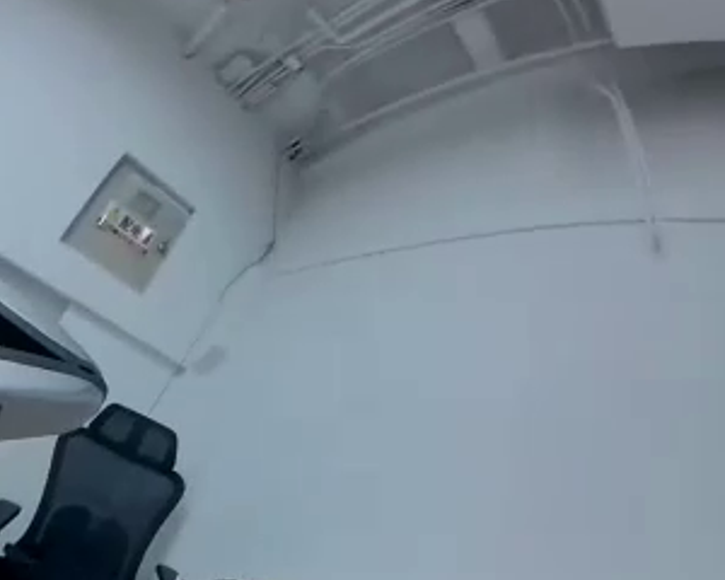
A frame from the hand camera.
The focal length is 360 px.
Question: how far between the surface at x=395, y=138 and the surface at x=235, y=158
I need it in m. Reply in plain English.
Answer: Straight line: 0.84 meters.

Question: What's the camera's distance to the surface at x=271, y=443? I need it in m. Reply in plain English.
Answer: The surface at x=271, y=443 sits about 1.16 meters away.

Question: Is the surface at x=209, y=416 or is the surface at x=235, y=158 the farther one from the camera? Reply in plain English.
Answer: The surface at x=235, y=158 is more distant.

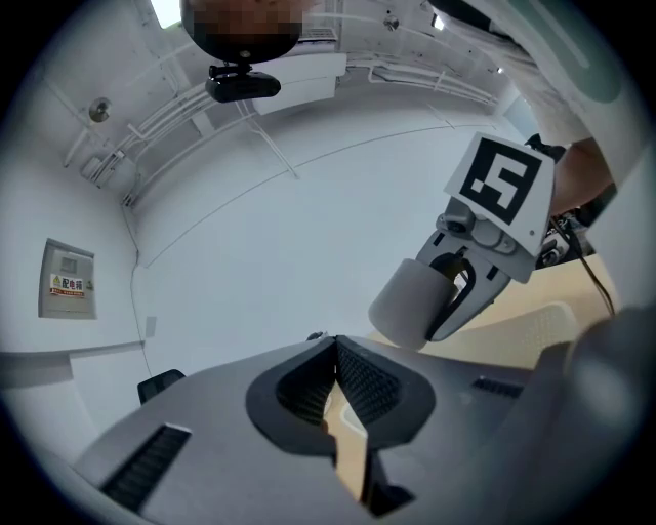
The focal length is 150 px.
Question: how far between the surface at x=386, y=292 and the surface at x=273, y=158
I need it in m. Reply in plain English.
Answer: Straight line: 1.44 meters.

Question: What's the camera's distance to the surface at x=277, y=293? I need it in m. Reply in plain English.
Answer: The surface at x=277, y=293 sits about 0.93 meters away.

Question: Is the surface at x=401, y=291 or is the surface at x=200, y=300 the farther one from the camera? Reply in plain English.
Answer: The surface at x=200, y=300 is more distant.

